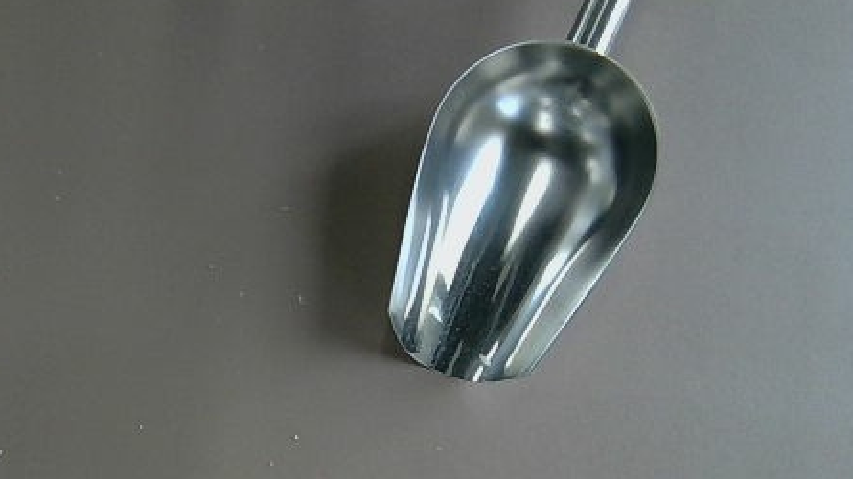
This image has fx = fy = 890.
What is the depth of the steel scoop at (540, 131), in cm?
37.2
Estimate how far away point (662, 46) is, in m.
0.424
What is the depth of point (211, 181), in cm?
41.5
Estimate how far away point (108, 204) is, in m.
0.413
